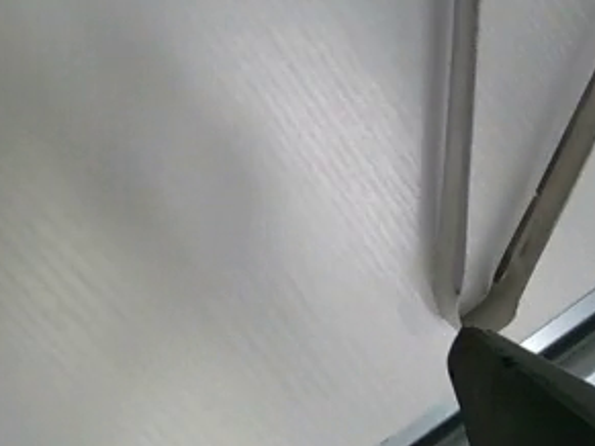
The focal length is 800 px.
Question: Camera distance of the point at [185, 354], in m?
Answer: It's about 0.28 m away.

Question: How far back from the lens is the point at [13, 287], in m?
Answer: Close to 0.27 m.

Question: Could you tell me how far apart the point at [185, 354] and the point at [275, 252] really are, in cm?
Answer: Around 5 cm.

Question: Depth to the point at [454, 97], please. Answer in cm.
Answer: It's 28 cm away.

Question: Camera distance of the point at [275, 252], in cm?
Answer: Depth: 28 cm.

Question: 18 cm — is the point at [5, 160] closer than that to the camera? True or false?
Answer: False

